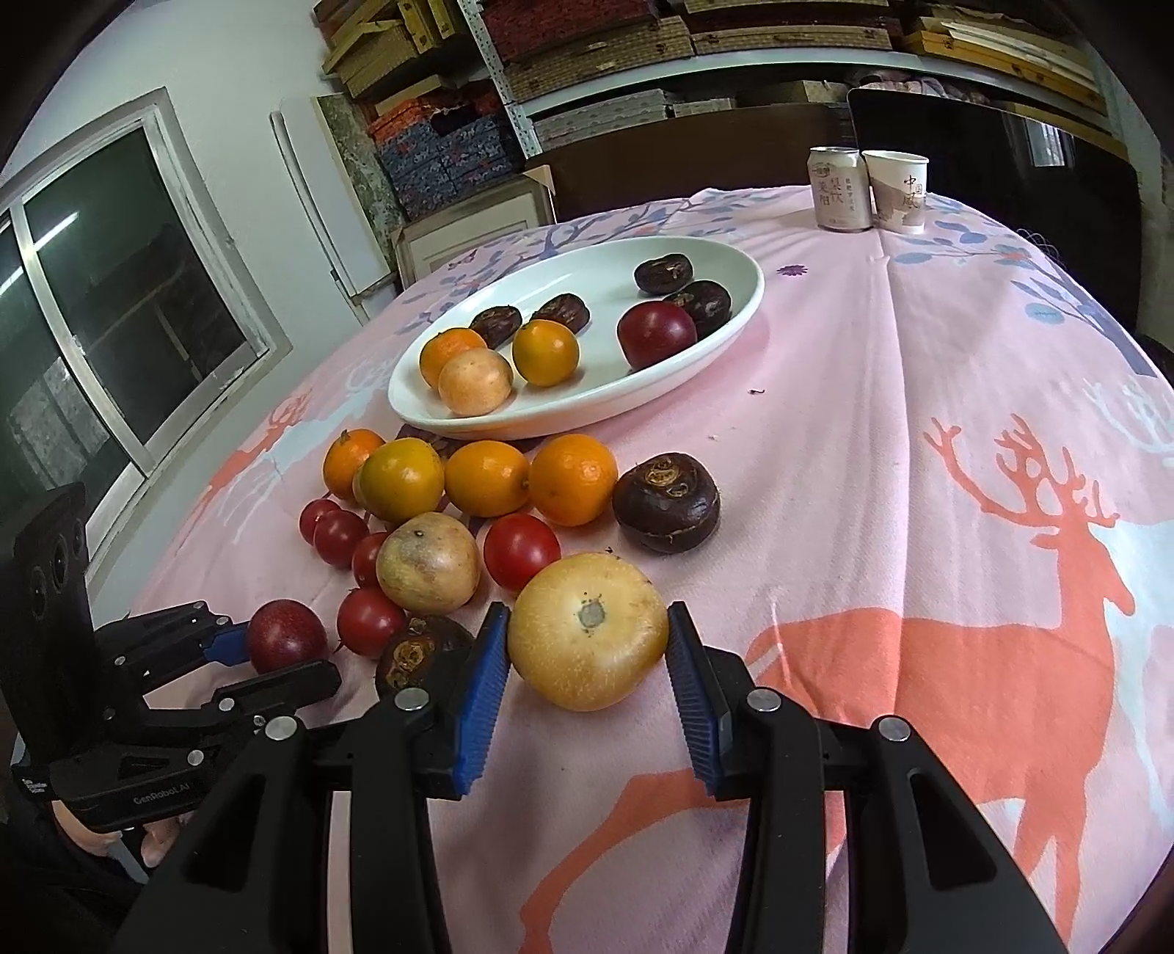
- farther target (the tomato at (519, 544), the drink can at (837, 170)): The drink can.
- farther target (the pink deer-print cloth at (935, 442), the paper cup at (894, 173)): The paper cup.
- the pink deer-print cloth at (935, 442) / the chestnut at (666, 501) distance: 0.122m.
